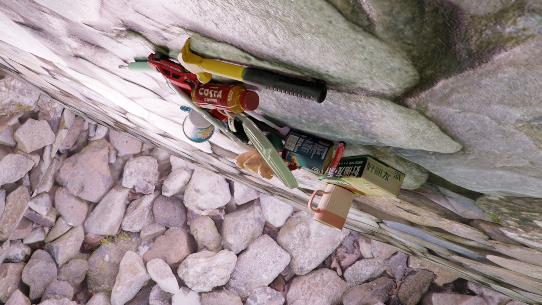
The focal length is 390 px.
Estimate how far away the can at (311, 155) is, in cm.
94.6
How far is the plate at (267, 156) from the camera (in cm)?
102.0
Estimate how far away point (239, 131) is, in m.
1.087
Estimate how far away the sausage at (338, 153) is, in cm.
94.1
